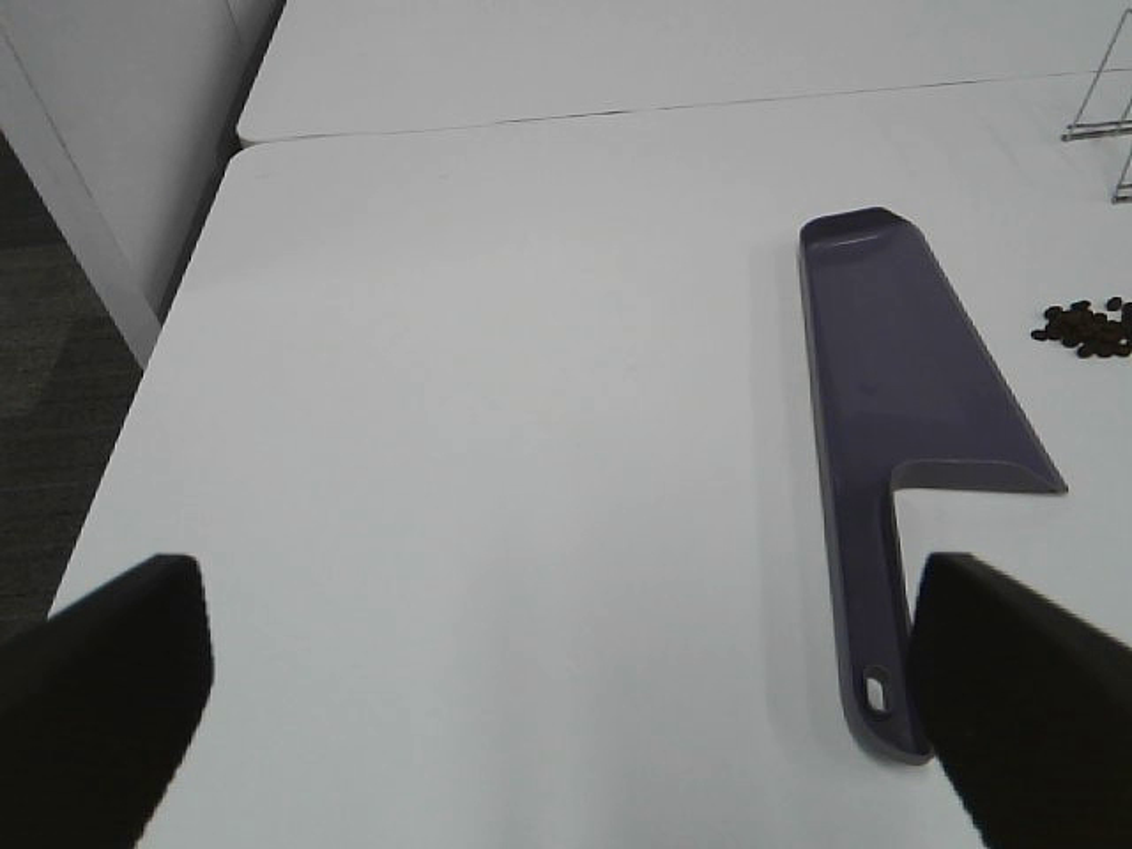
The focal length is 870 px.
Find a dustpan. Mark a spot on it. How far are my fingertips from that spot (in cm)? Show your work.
Where the fingertips would meet: pixel (562, 615), depth ≈ 12.1 cm
Dustpan: pixel (902, 372), depth ≈ 47.6 cm
Ahead = object depth − fingertip depth = 47.6 − 12.1 = 35.5 cm
Right of the fingertips ≈ 18.5 cm
Down from the fingertips ≈ -3.9 cm
Straight-line distance = √(ahead² + right² + down²) = √(35.5² + 18.5² + (-3.9)²) = 40.2 cm
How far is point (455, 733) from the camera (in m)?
0.369
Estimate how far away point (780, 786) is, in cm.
34.7
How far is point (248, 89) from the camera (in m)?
0.763
